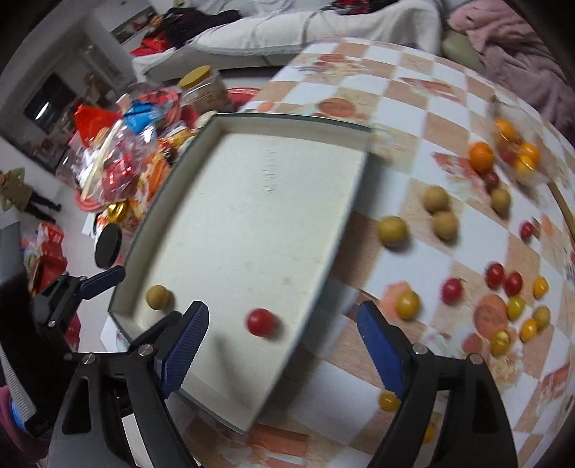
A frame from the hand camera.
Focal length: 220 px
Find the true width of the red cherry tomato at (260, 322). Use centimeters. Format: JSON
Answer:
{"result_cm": 2.3}
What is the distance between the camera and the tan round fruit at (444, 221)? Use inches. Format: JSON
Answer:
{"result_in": 5.8}
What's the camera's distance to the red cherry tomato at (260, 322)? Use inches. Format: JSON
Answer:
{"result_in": 6.3}
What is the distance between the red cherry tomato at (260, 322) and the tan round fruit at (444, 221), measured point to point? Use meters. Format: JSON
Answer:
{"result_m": 0.170}
